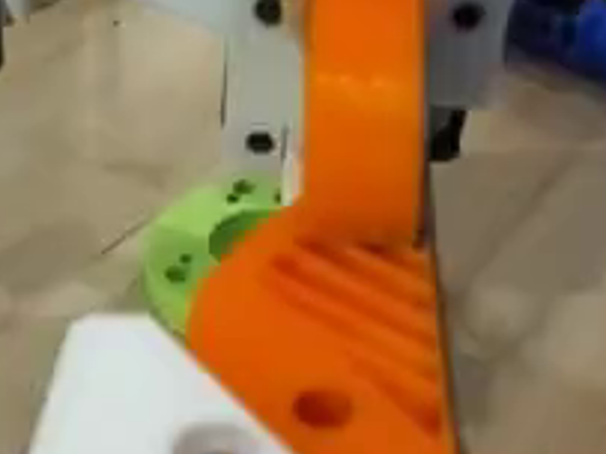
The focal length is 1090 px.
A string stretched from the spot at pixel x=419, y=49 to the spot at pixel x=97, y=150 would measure 35.3 centimeters.
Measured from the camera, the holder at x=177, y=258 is 42.0 centimeters away.
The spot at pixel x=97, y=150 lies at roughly 51.2 centimeters from the camera.
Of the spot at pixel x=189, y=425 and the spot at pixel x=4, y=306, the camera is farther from the spot at pixel x=4, y=306.
